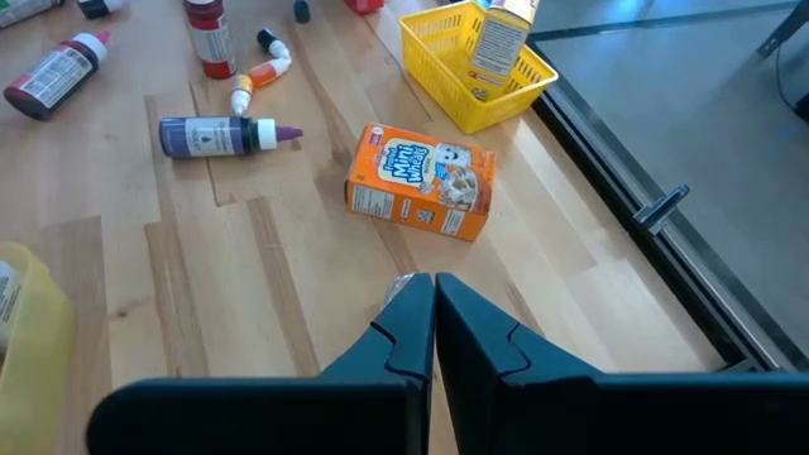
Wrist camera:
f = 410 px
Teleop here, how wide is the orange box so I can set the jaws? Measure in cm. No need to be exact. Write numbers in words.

eight centimetres

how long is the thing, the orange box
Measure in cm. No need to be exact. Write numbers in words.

twelve centimetres

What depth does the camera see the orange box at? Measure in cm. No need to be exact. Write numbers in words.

thirty-five centimetres

